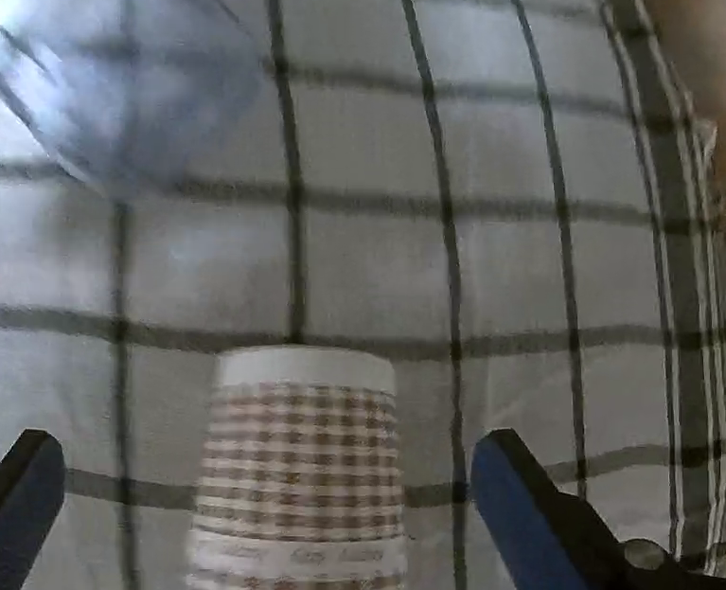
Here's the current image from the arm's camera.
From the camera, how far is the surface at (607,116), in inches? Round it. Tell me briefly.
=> In camera coordinates, the surface at (607,116) has a depth of 10 inches.
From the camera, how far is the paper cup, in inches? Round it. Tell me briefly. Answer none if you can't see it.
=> From where the picture was taken, the paper cup is about 5 inches away.
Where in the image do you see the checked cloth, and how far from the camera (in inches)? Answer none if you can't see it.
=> (510,166), 9 inches
